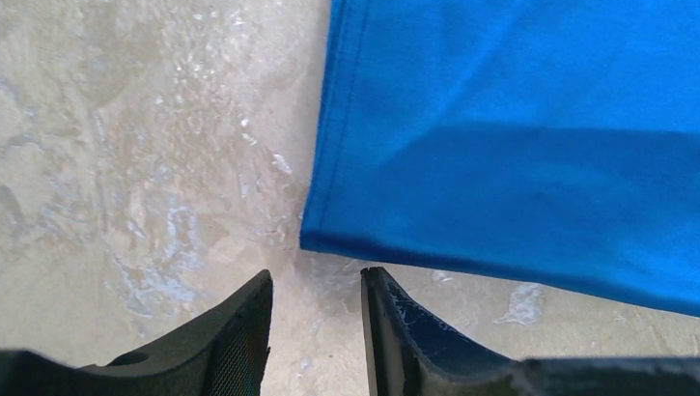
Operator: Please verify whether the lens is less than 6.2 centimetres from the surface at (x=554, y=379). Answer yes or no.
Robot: Yes
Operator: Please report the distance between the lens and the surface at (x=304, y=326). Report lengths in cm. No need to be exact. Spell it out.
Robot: Eighteen centimetres
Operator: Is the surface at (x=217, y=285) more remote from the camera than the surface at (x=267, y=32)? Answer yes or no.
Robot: Yes
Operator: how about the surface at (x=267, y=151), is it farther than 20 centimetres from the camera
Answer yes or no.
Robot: No
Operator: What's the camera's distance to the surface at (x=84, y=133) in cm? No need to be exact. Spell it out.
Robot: Sixteen centimetres
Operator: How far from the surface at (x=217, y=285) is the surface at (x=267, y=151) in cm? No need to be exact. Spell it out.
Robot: Seven centimetres
